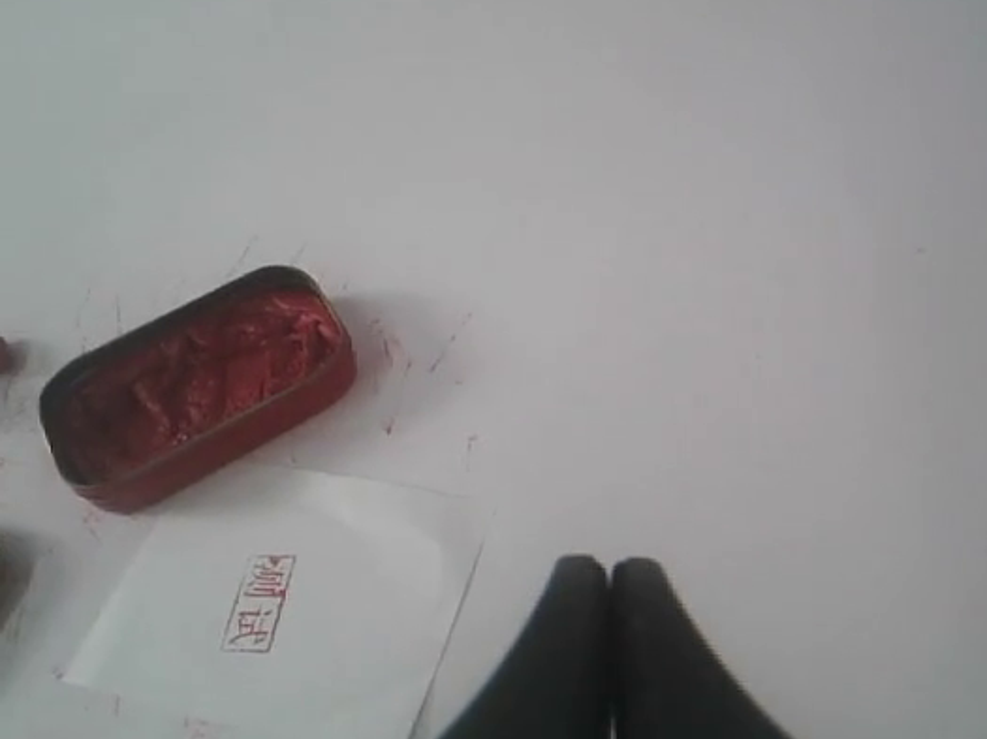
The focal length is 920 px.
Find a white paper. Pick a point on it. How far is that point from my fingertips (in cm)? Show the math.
Where the fingertips would meet: at (611, 646), depth ≈ 12.0 cm
White paper: at (286, 602), depth ≈ 36.2 cm
Ahead = object depth - fingertip depth = 36.2 - 12.0 = 24.2 cm
Right of the fingertips ≈ -12.3 cm
Down from the fingertips ≈ 5.0 cm
Distance = √(ahead² + right² + down²) = √(24.2² + (-12.3)² + 5.0²) = 27.6 cm
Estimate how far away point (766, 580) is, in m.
0.342
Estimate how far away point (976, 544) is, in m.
0.340
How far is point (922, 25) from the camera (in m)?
0.525
